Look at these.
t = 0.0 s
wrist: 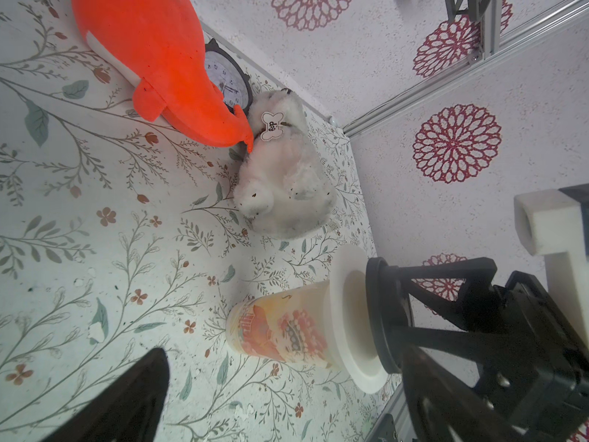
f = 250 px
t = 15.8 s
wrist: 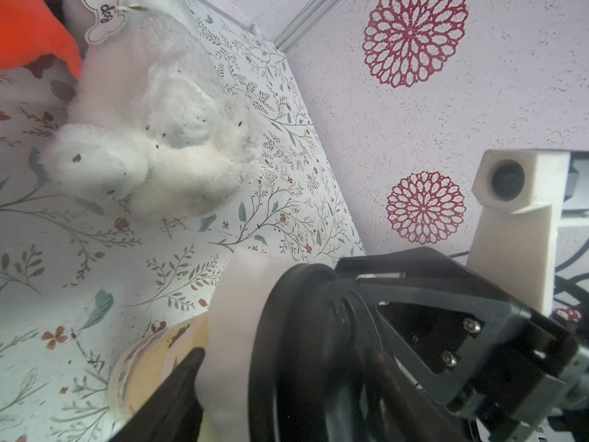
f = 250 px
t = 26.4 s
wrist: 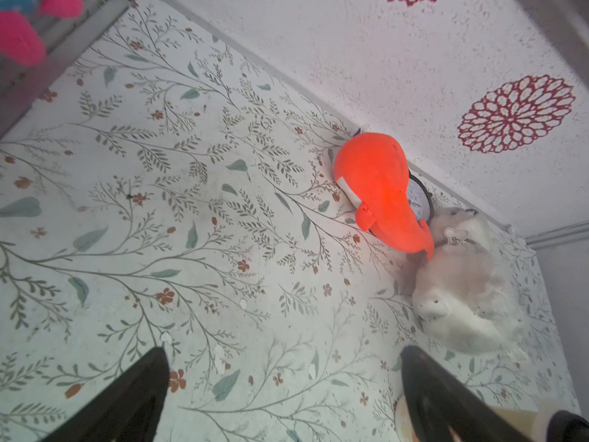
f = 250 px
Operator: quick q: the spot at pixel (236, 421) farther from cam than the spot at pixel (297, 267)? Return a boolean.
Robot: false
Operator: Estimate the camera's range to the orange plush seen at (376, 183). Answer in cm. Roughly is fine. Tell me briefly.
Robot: Depth: 36 cm.
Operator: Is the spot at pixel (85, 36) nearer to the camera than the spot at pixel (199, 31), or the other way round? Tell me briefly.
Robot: Should be the spot at pixel (85, 36).
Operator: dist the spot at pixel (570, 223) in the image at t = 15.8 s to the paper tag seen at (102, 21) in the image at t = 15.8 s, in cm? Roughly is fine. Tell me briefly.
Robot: About 33 cm.
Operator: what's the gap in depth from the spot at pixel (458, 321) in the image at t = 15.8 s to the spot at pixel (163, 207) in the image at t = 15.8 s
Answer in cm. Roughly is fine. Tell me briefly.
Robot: 9 cm, approximately.
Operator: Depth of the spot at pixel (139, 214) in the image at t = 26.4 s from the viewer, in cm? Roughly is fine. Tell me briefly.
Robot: Its depth is about 27 cm.
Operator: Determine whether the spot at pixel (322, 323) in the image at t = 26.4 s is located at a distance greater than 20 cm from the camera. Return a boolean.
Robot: true
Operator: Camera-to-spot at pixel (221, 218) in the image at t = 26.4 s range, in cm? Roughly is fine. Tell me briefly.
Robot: The depth is 31 cm.
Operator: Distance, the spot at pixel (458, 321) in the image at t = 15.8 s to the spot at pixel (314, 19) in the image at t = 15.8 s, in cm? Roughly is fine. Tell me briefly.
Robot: That's roughly 72 cm.
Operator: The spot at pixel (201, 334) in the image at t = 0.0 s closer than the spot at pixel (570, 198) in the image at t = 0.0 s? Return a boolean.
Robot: false
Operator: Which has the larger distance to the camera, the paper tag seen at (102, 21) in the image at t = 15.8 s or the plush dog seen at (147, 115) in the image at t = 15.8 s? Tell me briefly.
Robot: The paper tag, it's more distant.
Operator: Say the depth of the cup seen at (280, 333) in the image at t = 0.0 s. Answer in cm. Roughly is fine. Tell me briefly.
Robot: Roughly 25 cm.
